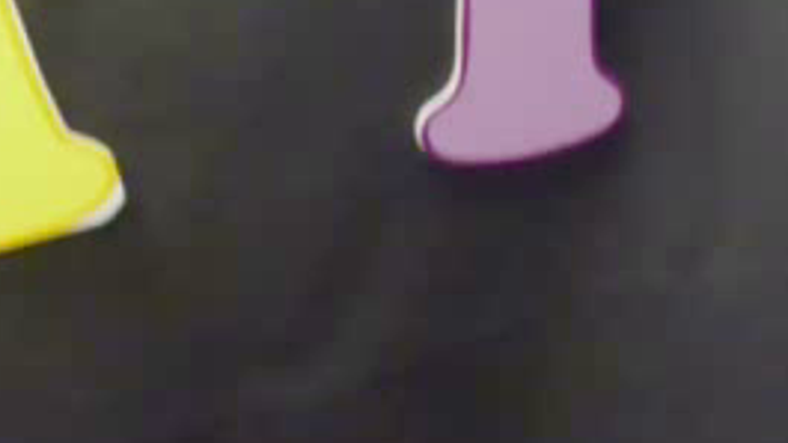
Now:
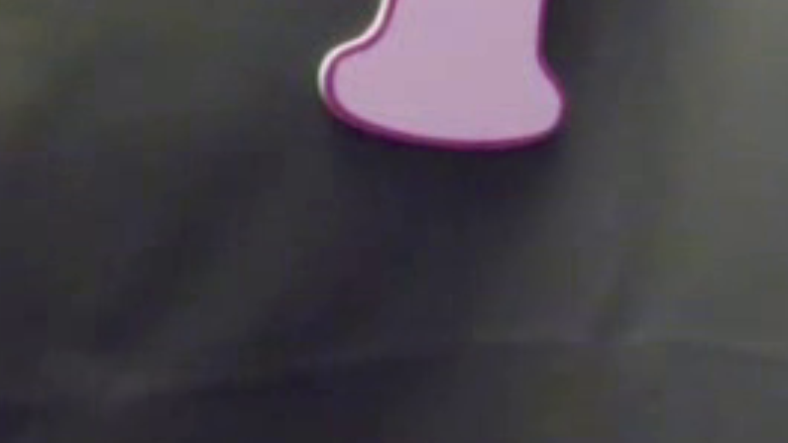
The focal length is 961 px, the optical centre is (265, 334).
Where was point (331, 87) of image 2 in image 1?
[427, 139]
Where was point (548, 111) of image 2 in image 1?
[611, 107]
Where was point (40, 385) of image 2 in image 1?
[246, 399]
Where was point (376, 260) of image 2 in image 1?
[488, 263]
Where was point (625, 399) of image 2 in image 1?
[705, 337]
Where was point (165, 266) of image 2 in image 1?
[324, 298]
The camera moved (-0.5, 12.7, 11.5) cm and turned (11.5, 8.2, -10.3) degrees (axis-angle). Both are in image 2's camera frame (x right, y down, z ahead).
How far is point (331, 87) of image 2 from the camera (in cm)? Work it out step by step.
In image 1: (427, 139)
Lens distortion: too large to triangulate
Depth: about 43.9 cm
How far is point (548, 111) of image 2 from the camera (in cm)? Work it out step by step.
In image 1: (611, 107)
Lens distortion: too large to triangulate
Depth: about 46.3 cm
